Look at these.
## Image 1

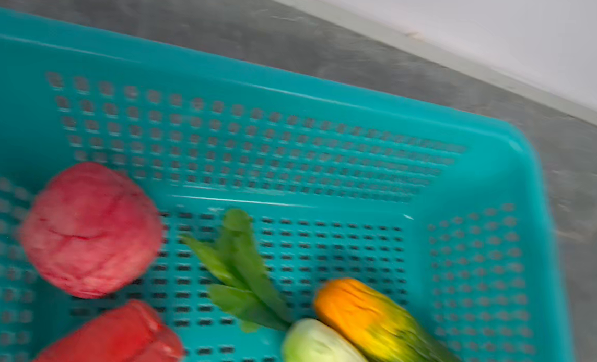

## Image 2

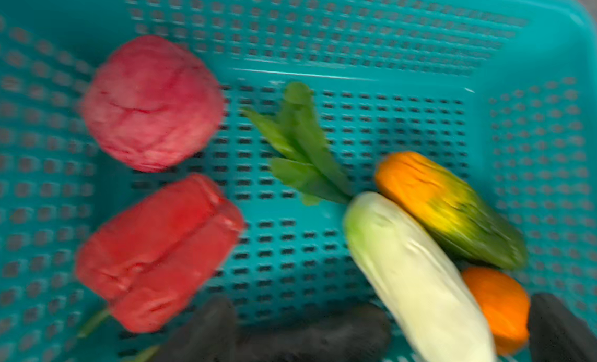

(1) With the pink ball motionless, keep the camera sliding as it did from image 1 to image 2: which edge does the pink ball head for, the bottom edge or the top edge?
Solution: The top edge.
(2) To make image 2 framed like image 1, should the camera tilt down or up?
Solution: Up.
